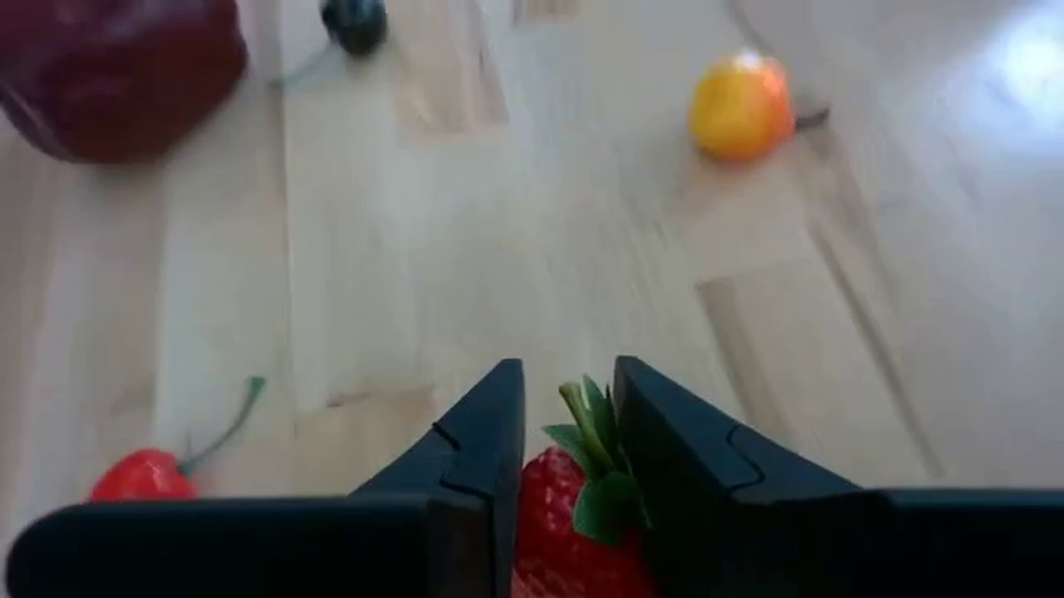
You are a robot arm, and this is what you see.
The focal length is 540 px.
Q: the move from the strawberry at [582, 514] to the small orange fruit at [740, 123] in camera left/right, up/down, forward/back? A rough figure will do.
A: right by 6 cm, then up by 9 cm, then forward by 8 cm
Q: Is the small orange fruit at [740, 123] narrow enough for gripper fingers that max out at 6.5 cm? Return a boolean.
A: true
